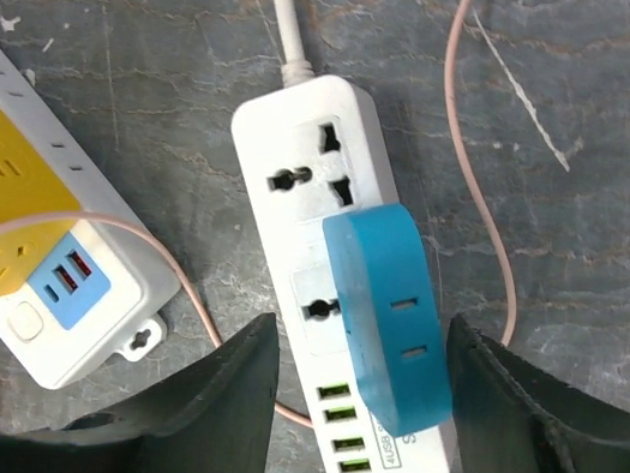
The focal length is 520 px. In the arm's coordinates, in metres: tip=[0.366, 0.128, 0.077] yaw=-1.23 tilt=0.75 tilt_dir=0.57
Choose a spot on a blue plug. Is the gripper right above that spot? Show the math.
Blue plug: at (372, 235)
Spot straight below the gripper: (362, 322)
Offset right in the picture ≈ 0.005 m
Offset up in the picture ≈ 0.026 m
Picture right, in the arm's axes = (cos(yaw), sin(yaw)) = (cos(-1.23), sin(-1.23)) = (0.334, -0.942)
Picture up, in the arm's axes = (-sin(yaw), cos(yaw)) = (0.942, 0.334)
Move = offset right × picture right + offset up × picture up = 0.005 × (0.334, -0.942) + 0.026 × (0.942, 0.334) = (0.026, 0.004) m
Target = tip + move = (0.366, 0.128) + (0.026, 0.004) = (0.392, 0.132) m
Distance to move = √(0.026² + 0.004²) = 0.026 m
Lined up (within 0.02 m)? 0.026 ≥ 0.02, so no
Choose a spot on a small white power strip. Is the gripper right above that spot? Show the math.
Small white power strip: at (309, 142)
Spot straight below the gripper: (362, 322)
Offset right in the picture ≈ -0.027 m
Offset up in the picture ≈ 0.054 m
Picture right, in the arm's axes = (cos(yaw), sin(yaw)) = (cos(-1.23), sin(-1.23)) = (0.334, -0.942)
Picture up, in the arm's axes = (-sin(yaw), cos(yaw)) = (0.942, 0.334)
Move = offset right × picture right + offset up × picture up = -0.027 × (0.334, -0.942) + 0.054 × (0.942, 0.334) = (0.042, 0.043) m
Target = tip + move = (0.366, 0.128) + (0.042, 0.043) = (0.408, 0.171) m
Distance to move = √(0.042² + 0.043²) = 0.060 m
Lined up (within 0.02 m)? 0.060 ≥ 0.02, so no
